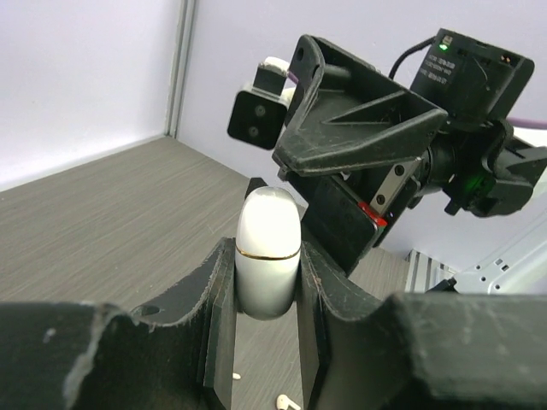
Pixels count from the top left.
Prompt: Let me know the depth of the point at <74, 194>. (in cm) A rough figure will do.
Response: 62 cm

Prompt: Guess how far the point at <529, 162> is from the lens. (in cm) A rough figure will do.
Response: 26 cm

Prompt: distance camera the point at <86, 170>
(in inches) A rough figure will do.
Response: 27 in

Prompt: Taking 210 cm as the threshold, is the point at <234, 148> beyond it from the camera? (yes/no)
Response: no

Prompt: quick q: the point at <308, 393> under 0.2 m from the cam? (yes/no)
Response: yes

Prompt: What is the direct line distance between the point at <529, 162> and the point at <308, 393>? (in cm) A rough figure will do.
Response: 27 cm

